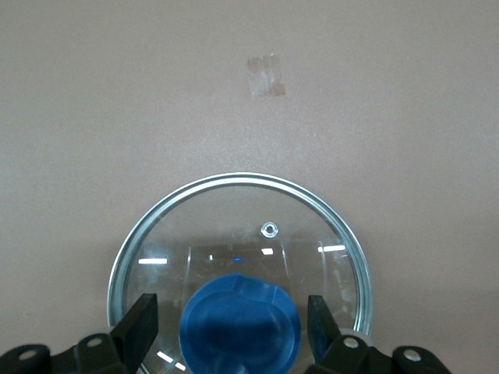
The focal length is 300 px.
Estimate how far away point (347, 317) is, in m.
0.202
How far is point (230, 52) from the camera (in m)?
0.206
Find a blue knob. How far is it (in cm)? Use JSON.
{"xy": [241, 326], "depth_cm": 14.8}
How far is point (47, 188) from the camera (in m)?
0.199
